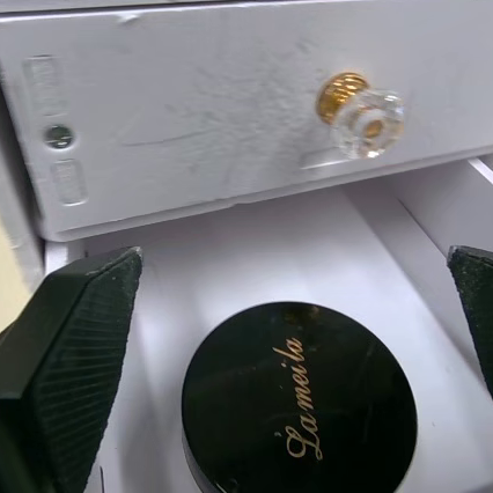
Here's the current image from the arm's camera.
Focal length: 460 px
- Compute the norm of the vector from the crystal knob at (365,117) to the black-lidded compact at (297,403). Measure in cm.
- ~6.5cm
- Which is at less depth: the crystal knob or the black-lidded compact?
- the black-lidded compact
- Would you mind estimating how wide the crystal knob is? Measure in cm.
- ~1.7cm
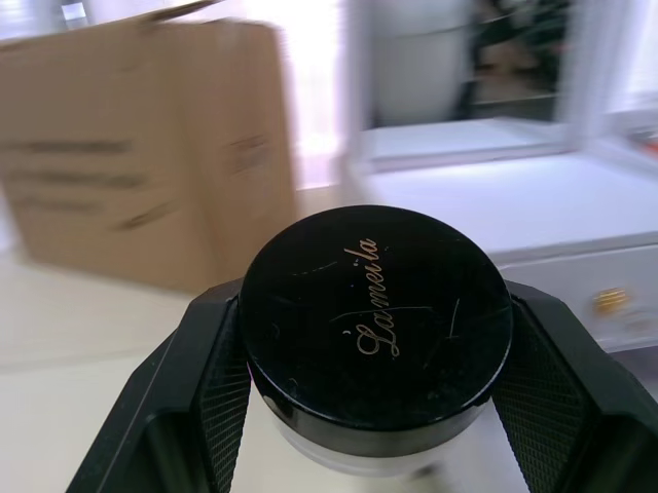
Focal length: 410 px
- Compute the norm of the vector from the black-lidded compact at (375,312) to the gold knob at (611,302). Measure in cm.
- ~14.0cm
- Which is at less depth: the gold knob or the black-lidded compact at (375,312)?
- the black-lidded compact
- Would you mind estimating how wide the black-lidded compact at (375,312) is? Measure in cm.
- ~4.7cm
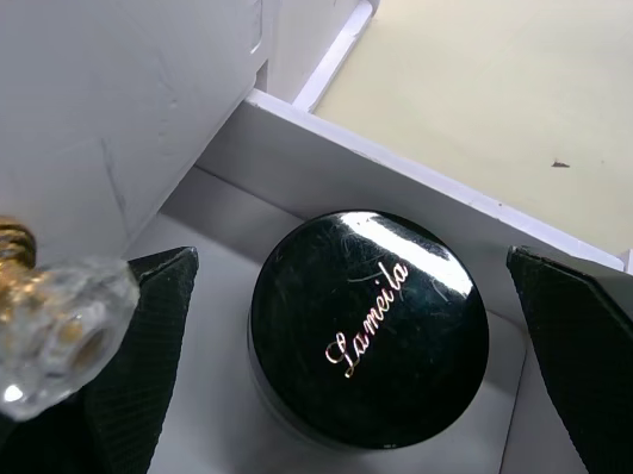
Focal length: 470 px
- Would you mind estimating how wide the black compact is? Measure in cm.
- ~4.6cm
